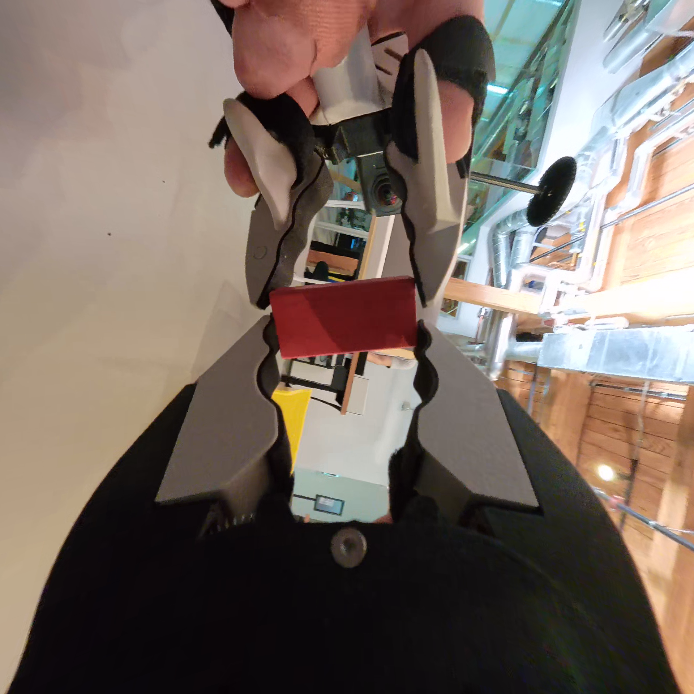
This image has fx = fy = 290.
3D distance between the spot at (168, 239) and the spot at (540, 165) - 4.0 meters
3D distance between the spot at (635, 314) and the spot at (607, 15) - 3.3 meters
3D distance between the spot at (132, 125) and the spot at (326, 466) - 5.2 meters
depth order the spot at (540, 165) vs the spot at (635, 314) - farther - the spot at (540, 165)
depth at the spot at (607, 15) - 3.0 meters
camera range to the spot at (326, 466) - 4.9 meters
